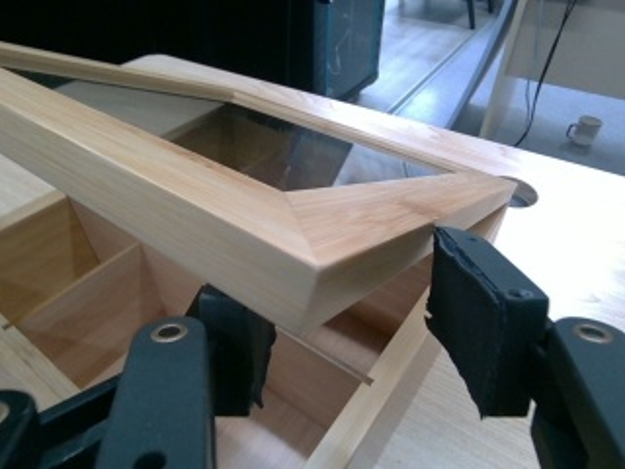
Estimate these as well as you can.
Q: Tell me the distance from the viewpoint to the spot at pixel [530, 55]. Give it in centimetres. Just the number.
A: 137.4
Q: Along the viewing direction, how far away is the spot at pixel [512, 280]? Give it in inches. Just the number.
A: 2.9
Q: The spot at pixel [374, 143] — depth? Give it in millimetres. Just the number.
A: 288
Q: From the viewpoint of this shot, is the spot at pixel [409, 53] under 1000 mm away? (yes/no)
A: no
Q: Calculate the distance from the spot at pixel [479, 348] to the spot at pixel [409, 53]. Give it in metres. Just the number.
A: 2.699
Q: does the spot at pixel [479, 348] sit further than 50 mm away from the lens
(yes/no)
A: yes
